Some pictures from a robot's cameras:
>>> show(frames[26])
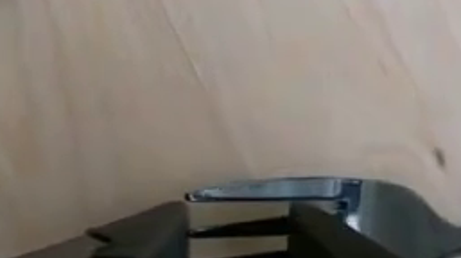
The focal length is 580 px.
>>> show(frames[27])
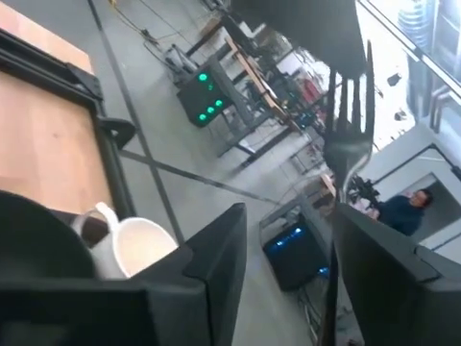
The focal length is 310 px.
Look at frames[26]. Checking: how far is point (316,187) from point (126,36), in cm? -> The distance separating point (316,187) and point (126,36) is roughly 4.6cm.
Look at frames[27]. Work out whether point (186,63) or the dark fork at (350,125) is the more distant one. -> Of point (186,63) and the dark fork at (350,125), the one sitting further away is point (186,63).
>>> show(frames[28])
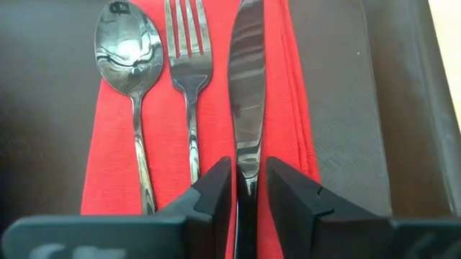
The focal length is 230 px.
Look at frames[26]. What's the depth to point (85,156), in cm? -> The depth of point (85,156) is 9.8cm.
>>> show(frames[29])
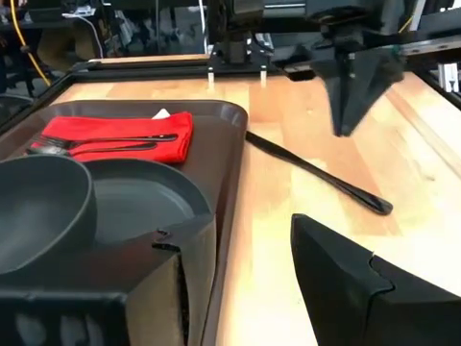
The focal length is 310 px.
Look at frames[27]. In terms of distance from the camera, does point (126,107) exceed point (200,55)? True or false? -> False.
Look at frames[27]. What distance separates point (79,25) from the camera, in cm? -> Point (79,25) lies at roughly 274.4cm from the camera.
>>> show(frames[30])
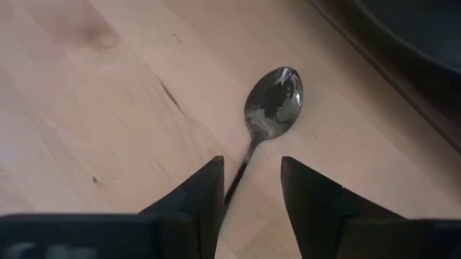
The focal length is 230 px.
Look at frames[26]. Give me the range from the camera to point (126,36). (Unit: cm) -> Relative to the camera, point (126,36) sits at a depth of 10.4cm.
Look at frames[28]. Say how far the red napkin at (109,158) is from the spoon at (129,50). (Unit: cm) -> A string stretched from the red napkin at (109,158) to the spoon at (129,50) would measure 6.0cm.
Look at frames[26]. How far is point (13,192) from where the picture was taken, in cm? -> The camera's distance to point (13,192) comes out to 9.4cm.
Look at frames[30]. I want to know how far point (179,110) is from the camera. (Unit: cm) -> The camera sees point (179,110) at a depth of 18.6cm.
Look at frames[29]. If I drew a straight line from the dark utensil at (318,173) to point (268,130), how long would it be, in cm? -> distance from the dark utensil at (318,173) to point (268,130) is roughly 11.9cm
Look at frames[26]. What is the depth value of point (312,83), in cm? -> Along the camera's viewing axis, point (312,83) is 11.9cm out.
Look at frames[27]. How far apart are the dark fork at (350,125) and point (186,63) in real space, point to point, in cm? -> Measured point to point, the dark fork at (350,125) and point (186,63) are 394.4cm apart.
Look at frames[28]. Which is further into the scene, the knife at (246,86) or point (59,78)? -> Of the knife at (246,86) and point (59,78), the camera is farther from point (59,78).
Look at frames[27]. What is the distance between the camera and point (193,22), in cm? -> Seen from the camera, point (193,22) lies at a depth of 453.9cm.
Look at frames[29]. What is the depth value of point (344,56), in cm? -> The camera is separated from point (344,56) by 30.0cm.
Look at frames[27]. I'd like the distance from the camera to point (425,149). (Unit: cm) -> The depth at point (425,149) is 342.8cm.
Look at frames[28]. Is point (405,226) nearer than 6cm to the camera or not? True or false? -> True.
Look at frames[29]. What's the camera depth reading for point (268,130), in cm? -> The z-distance from the camera to point (268,130) is 46.2cm.
